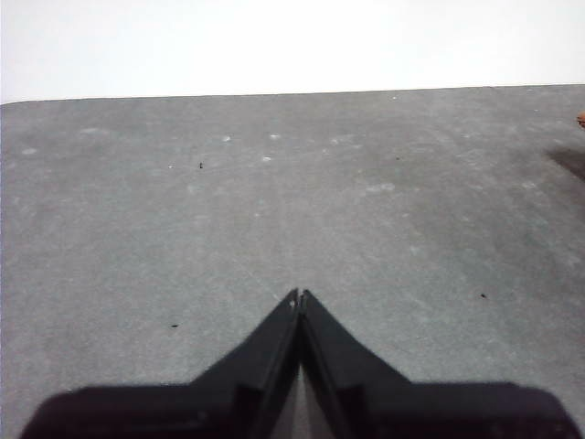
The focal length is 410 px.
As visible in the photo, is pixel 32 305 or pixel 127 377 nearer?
pixel 127 377

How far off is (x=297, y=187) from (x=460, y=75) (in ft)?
1.593

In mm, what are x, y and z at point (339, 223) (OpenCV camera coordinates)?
(36, 3, 375)

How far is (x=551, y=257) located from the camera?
34.0 cm

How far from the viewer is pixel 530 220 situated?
385 millimetres

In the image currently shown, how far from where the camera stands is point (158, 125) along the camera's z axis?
572 mm

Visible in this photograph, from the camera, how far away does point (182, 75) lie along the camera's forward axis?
67.1 cm

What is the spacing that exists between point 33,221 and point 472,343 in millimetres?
368

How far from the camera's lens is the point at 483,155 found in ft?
1.663

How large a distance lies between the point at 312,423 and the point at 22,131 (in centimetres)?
59.4

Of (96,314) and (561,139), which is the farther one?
(561,139)

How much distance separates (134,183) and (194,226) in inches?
4.31

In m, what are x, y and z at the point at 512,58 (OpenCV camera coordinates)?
(0.381, -0.290, 0.747)

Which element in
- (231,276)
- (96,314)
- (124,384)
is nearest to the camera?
(124,384)

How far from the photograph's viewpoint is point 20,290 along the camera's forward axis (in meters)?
0.296

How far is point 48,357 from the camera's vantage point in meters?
0.249

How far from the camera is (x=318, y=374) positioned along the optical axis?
0.301 ft

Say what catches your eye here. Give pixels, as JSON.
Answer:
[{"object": "basket", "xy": [581, 118]}]
